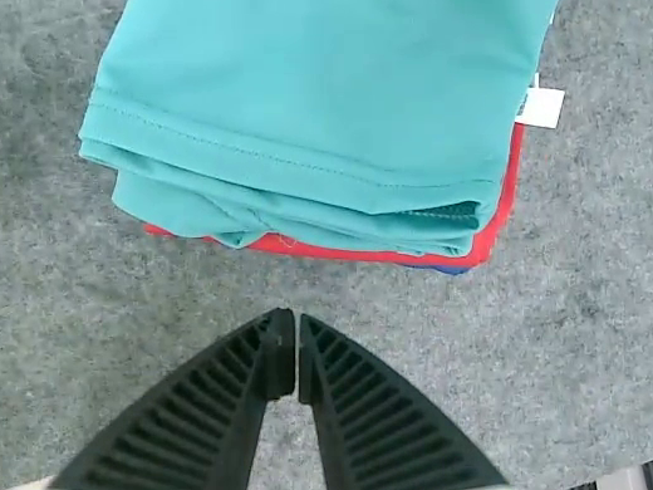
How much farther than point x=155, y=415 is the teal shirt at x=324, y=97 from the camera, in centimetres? 9.4 centimeters
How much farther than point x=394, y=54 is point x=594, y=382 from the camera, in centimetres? 12.4 centimeters
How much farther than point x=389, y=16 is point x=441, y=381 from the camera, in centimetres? 11.2 centimeters
